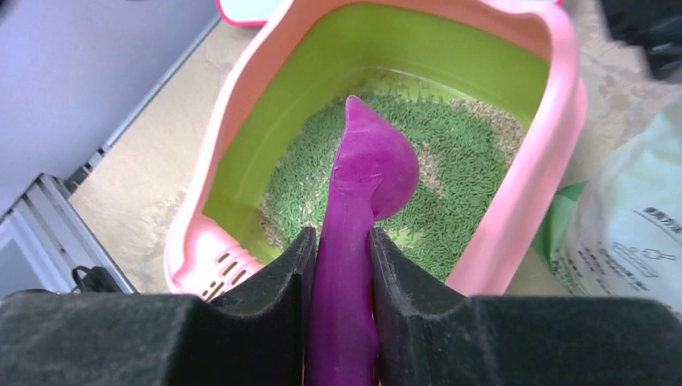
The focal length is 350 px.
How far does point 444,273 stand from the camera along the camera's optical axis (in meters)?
0.330

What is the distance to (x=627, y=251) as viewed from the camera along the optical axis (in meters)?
0.180

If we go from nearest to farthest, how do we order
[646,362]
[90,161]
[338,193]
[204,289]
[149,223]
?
[646,362], [338,193], [204,289], [149,223], [90,161]

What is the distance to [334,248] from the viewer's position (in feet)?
0.423

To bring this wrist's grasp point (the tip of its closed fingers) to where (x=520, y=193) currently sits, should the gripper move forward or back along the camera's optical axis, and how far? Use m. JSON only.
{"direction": "forward", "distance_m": 0.057}

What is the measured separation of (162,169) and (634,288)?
19.78 inches

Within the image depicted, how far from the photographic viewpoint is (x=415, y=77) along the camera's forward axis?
40.1 cm

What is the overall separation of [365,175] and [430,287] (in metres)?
0.092

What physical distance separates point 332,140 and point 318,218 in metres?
0.093

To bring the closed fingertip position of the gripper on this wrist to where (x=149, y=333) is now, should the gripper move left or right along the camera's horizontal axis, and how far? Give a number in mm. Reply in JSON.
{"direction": "left", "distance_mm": 17}

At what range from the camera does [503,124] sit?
1.192 ft

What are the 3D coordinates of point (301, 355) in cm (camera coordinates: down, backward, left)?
(4.0, -8.9, 1.2)

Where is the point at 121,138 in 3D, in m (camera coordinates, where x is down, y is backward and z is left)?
(-0.088, -0.505, 0.330)

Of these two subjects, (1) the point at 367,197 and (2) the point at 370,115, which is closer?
(1) the point at 367,197

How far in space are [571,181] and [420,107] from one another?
168mm

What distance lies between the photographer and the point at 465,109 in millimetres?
375

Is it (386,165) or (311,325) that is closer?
(311,325)

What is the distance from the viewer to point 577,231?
226 millimetres

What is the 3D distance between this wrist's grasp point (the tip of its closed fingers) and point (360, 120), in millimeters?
74

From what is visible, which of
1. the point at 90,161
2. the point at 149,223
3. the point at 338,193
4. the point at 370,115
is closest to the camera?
the point at 338,193

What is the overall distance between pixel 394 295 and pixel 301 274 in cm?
2.7

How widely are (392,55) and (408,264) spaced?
13.78 inches

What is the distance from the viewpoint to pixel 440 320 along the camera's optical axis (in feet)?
0.139

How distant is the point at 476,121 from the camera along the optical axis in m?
0.368

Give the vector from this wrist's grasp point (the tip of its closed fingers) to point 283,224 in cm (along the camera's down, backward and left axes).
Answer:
(1.4, -23.9, 7.0)

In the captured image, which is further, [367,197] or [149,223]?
[149,223]

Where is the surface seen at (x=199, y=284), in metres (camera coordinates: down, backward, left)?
(0.074, -0.302, 0.129)
